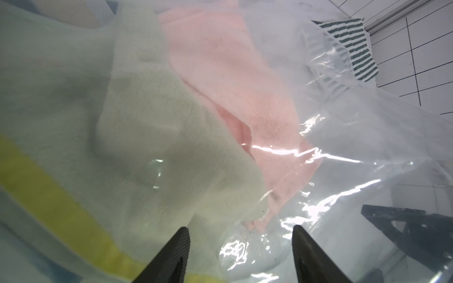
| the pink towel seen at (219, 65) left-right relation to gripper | left |
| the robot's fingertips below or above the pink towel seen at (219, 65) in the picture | below |
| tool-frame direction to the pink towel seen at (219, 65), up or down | up |
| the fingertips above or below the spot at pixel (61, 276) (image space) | above |
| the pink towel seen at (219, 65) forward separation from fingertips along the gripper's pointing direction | 165 millimeters |
